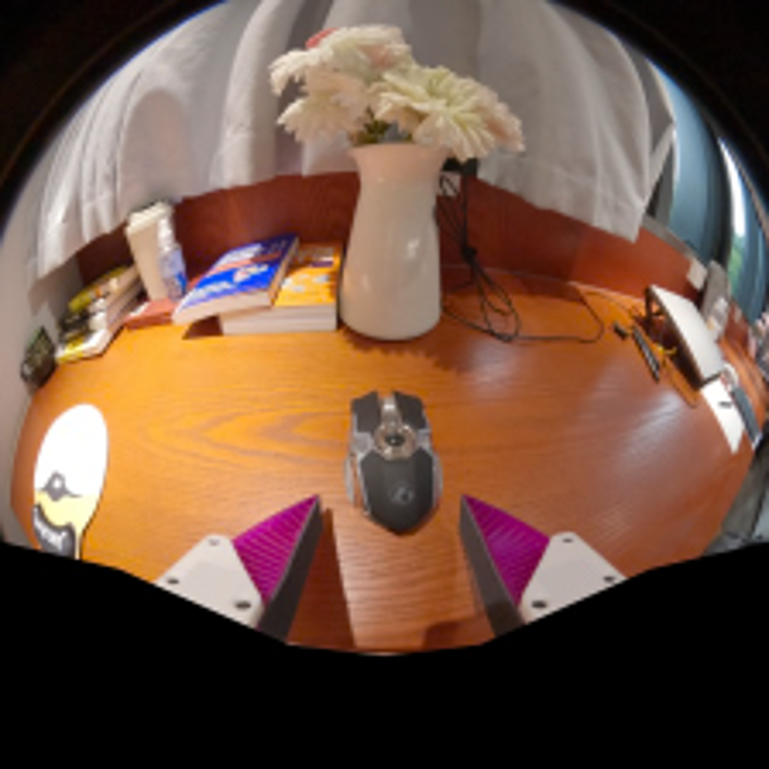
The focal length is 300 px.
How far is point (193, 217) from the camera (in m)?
0.394
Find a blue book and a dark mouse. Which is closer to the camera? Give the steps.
Blue book: pixel (248, 276), depth ~ 34.3 cm
Dark mouse: pixel (393, 465), depth ~ 19.4 cm
Depths: 19.4 < 34.3
Closer: dark mouse
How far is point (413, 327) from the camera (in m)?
0.339
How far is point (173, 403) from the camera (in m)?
0.265
